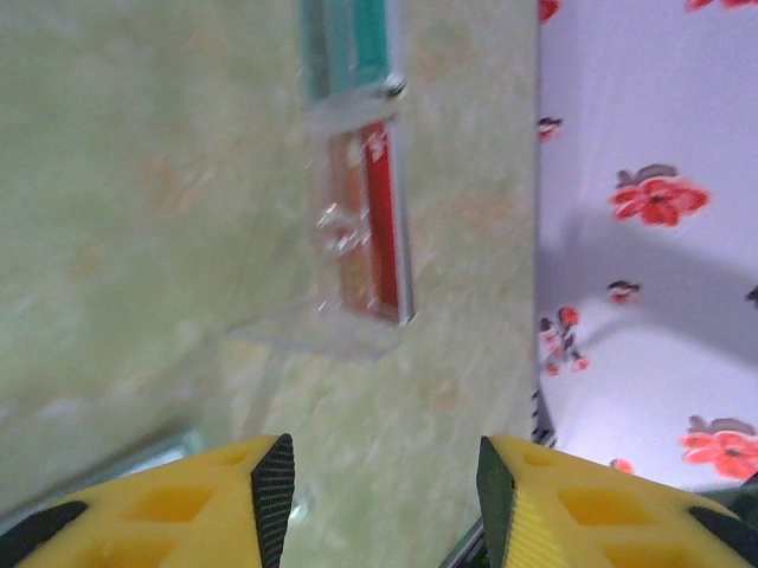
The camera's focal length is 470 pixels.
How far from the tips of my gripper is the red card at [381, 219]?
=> 11.9 cm
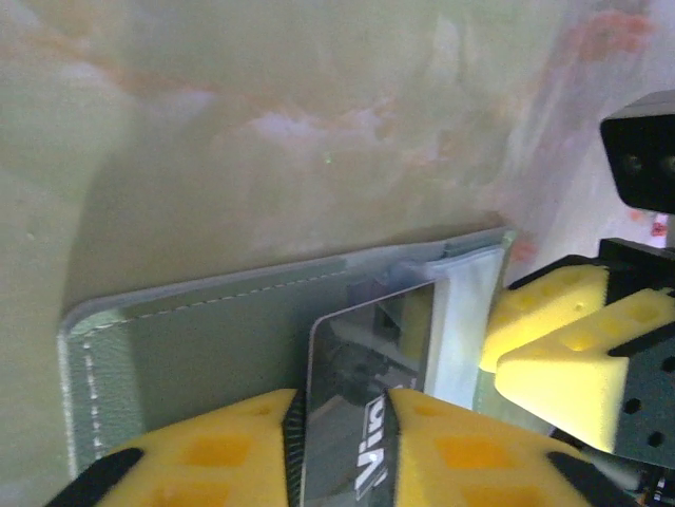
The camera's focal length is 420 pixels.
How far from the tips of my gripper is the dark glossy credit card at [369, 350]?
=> 2.1 cm
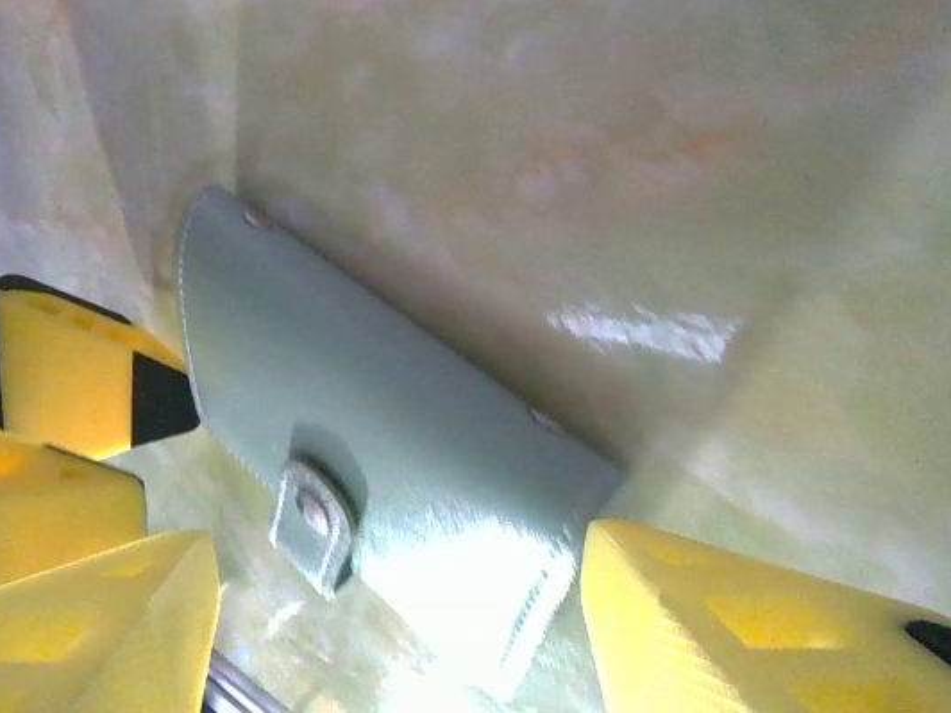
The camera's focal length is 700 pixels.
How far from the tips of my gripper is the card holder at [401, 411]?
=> 3.2 cm
